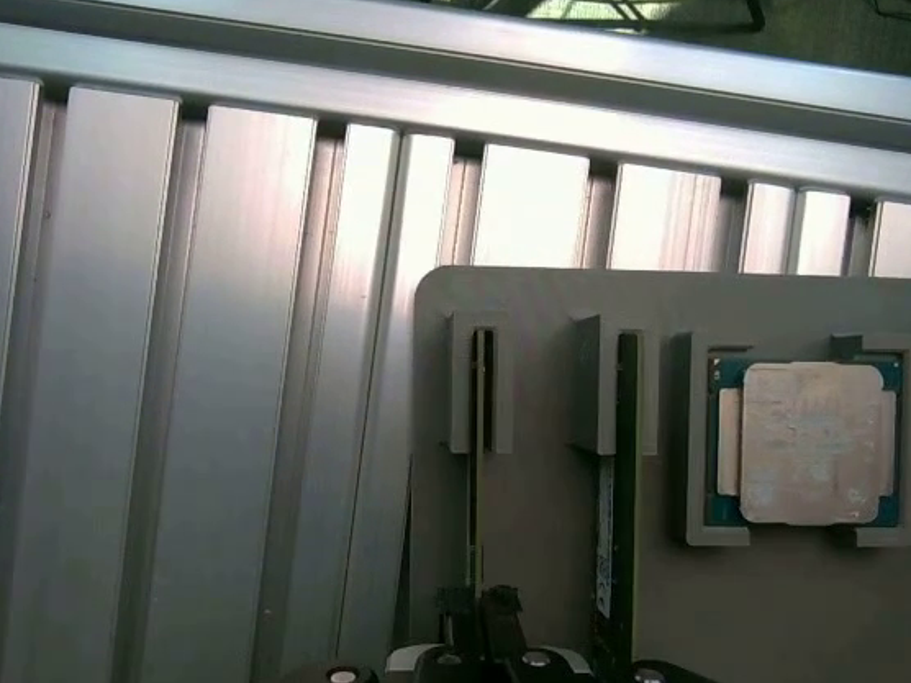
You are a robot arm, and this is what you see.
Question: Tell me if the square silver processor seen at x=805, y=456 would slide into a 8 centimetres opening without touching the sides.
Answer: yes

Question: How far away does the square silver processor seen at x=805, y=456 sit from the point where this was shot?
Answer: 17.3 centimetres

